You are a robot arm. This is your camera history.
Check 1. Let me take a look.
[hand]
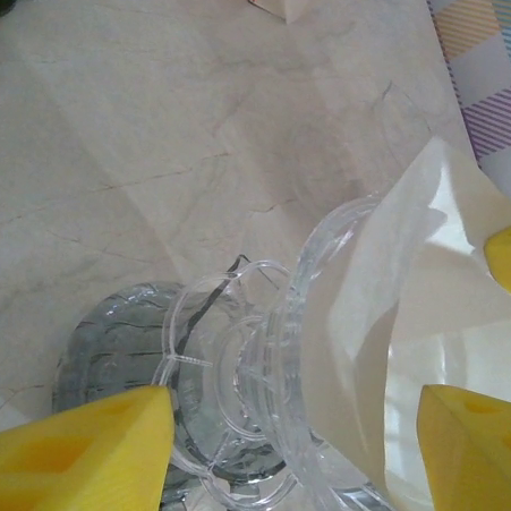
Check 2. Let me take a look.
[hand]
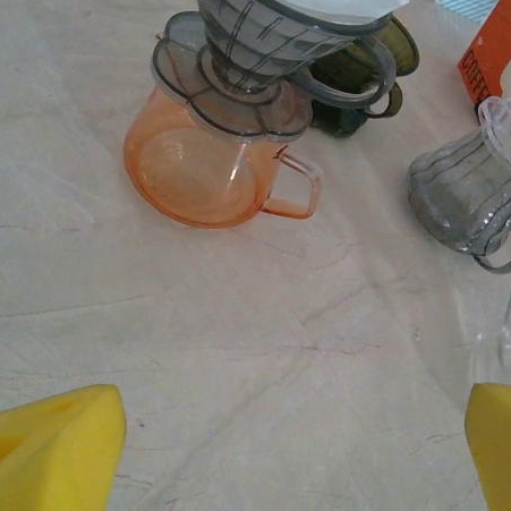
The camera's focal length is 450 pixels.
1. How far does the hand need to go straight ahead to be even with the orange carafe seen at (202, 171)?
Approximately 9.4 inches.
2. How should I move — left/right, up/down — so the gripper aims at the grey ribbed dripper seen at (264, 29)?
Go 0.5 inches to the left and 2.8 inches up.
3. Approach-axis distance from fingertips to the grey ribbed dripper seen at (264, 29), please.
Estimated 5.3 inches.
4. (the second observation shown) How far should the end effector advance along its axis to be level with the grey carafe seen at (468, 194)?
10.4 inches in the pointing direction.
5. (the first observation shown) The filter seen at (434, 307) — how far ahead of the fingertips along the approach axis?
Roughly 1.9 inches ahead of the tips.
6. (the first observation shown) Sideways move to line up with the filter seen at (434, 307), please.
1.8 inches to the right, more or less.
